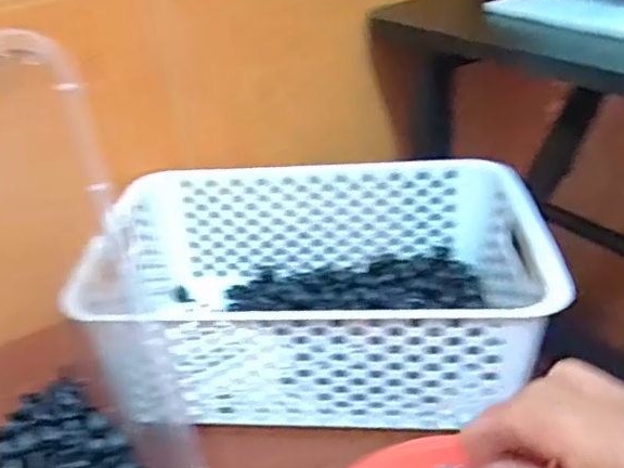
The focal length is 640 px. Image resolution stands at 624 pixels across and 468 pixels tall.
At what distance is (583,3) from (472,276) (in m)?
0.24

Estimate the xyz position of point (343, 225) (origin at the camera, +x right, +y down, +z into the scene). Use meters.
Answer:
(0.028, -0.007, 0.569)

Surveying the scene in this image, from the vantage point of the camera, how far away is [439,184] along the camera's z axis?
55.0 centimetres

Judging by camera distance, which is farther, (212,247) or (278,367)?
(212,247)

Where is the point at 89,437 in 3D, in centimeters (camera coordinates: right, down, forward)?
(-13.7, 12.5, 38.2)

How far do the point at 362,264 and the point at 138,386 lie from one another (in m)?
0.23

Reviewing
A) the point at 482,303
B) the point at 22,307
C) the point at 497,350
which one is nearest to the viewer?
the point at 497,350

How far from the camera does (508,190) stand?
492 millimetres

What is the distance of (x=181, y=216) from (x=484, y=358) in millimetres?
297

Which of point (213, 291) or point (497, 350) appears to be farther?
point (213, 291)

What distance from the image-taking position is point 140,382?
0.43 metres

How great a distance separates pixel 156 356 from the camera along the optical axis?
41.3 cm

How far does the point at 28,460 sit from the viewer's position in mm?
371

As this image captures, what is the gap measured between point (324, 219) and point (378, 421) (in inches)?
7.49

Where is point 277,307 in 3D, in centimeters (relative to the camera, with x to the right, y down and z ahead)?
(-3.0, 6.4, 55.5)

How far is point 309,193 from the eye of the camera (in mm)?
555

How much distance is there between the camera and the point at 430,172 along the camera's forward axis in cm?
54.5

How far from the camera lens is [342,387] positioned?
0.42 meters

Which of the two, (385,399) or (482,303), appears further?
(482,303)

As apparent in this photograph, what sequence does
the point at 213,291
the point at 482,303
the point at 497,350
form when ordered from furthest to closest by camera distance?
the point at 213,291, the point at 482,303, the point at 497,350

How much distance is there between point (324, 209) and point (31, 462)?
1.006 ft

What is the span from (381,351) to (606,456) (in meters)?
0.18

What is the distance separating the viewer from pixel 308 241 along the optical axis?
576 millimetres
